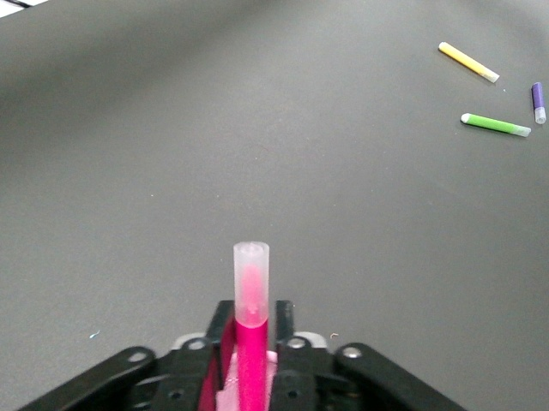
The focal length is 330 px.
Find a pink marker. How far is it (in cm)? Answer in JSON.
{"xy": [250, 254], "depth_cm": 14.3}
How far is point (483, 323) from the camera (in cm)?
35.3
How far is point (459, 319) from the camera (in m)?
0.347
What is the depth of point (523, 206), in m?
0.474
